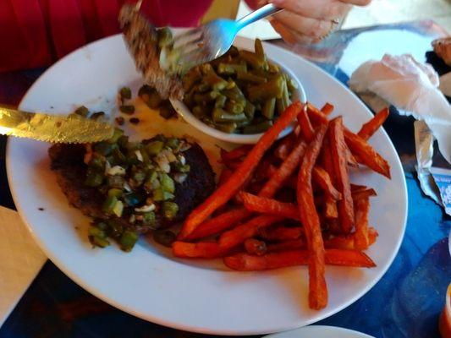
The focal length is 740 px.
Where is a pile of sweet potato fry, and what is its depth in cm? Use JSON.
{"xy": [291, 200], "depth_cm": 55.8}
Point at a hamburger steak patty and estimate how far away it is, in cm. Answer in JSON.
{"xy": [94, 198], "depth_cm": 51.2}
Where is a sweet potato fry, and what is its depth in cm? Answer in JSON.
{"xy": [312, 222], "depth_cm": 50.6}
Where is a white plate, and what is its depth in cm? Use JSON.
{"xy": [156, 265], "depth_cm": 49.5}
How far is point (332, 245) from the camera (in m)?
0.522
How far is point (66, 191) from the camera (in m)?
0.514
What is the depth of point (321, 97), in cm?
66.8
